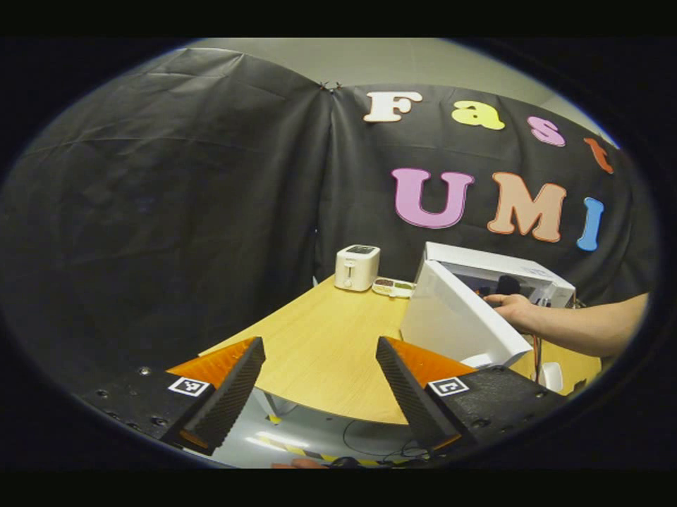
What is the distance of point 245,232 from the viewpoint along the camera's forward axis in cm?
73.8

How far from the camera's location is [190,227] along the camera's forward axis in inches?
22.24

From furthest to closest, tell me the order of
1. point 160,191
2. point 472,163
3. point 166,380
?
point 472,163 > point 160,191 > point 166,380

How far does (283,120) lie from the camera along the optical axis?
715 millimetres

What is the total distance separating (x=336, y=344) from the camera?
1.641ft

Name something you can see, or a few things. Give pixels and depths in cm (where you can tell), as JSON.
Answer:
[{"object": "small dish", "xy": [392, 286], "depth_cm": 86.9}, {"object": "white microwave oven", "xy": [504, 271]}, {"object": "white toaster", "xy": [357, 267], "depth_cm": 76.0}]

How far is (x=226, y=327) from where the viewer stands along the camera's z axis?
75.5 cm

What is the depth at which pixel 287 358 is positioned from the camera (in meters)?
0.427

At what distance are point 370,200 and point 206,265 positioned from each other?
69.1 centimetres

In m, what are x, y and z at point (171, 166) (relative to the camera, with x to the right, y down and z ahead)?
(-0.463, -0.287, 0.457)

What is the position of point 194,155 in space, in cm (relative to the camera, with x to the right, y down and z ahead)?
(-41.7, -33.5, 50.4)

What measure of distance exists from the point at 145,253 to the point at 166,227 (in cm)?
10.6

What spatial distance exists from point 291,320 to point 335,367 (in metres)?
0.227

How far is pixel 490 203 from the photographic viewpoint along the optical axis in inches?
27.84

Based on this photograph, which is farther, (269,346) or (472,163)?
(472,163)

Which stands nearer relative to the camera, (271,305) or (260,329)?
(260,329)

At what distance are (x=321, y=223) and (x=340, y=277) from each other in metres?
0.361

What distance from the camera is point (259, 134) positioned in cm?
65.7
